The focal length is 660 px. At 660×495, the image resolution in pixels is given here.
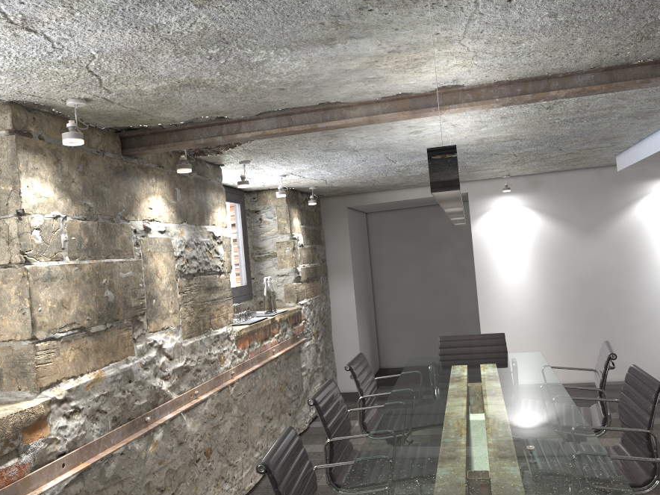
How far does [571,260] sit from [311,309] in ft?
8.79

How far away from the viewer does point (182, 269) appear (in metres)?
3.59

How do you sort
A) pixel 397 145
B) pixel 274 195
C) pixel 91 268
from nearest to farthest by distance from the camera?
pixel 91 268 < pixel 397 145 < pixel 274 195

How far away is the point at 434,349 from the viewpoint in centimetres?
839

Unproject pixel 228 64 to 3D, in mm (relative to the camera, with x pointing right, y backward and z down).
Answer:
(-335, -2168, -601)

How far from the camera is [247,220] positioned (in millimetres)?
5926

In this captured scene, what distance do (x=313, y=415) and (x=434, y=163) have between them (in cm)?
474

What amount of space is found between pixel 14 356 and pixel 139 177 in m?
1.16

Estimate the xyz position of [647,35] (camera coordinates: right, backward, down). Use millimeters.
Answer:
(1087, -2295, -726)

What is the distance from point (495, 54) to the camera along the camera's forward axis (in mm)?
2343

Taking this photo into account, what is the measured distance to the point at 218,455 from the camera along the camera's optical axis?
3.86 m

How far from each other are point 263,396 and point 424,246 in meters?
4.17

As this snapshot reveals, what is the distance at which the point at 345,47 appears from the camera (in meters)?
2.11

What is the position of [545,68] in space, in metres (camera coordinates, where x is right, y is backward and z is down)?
(0.84, -2.61, -0.70)

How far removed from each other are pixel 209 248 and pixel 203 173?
46cm

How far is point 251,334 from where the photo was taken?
4.61 m

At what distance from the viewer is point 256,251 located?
6006 mm

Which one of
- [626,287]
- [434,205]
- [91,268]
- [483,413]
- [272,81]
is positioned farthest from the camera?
[434,205]

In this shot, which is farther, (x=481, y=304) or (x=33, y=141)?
(x=481, y=304)

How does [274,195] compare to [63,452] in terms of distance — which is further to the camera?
[274,195]

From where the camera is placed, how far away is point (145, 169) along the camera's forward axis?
329 cm

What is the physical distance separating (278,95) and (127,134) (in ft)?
2.91

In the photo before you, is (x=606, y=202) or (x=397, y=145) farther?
(x=606, y=202)
